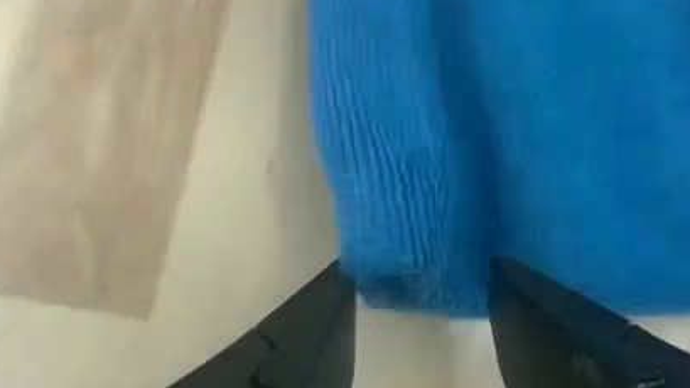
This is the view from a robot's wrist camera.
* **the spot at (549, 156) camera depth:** 4.9 in
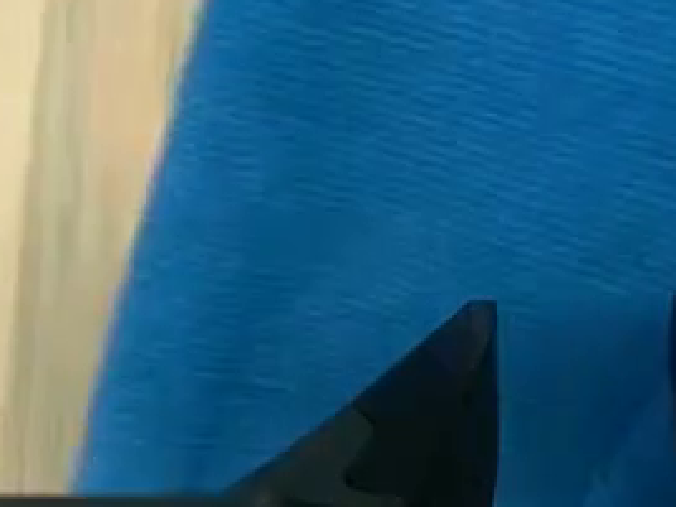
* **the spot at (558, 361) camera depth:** 4.7 in
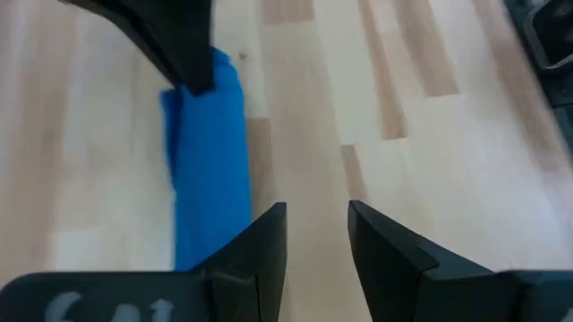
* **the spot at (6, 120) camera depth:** 7.6 in
